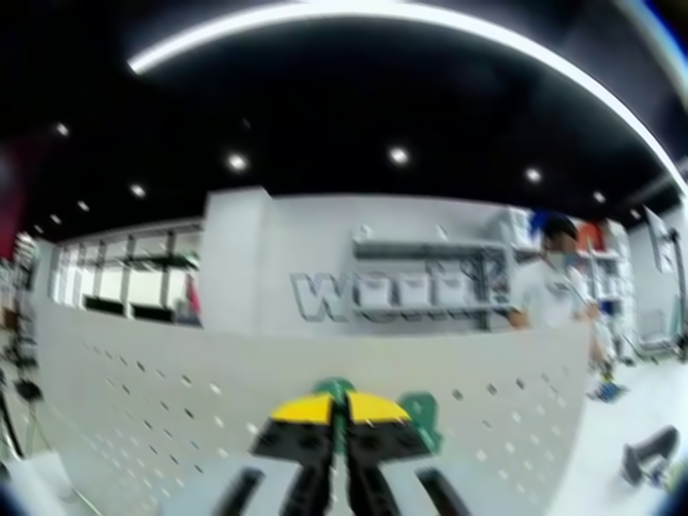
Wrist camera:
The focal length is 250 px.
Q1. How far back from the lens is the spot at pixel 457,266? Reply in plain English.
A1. From the viewpoint of this photo, the spot at pixel 457,266 is 8.8 ft away.

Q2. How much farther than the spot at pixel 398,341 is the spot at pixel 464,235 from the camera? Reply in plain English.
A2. The depth gap between the spot at pixel 398,341 and the farther spot at pixel 464,235 is 8.7 ft.

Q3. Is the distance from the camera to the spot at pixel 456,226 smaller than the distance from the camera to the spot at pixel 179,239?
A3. Yes.

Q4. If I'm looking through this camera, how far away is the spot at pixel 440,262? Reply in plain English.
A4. The spot at pixel 440,262 lies at roughly 8.8 ft from the camera.

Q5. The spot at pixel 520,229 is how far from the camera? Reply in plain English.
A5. Seen from the camera, the spot at pixel 520,229 lies at a depth of 7.4 ft.

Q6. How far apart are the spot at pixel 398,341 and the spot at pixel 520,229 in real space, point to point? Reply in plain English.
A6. distance from the spot at pixel 398,341 to the spot at pixel 520,229 is roughly 9.3 ft

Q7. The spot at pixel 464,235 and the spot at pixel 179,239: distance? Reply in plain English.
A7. The direct distance between the spot at pixel 464,235 and the spot at pixel 179,239 works out to 13.3 ft.

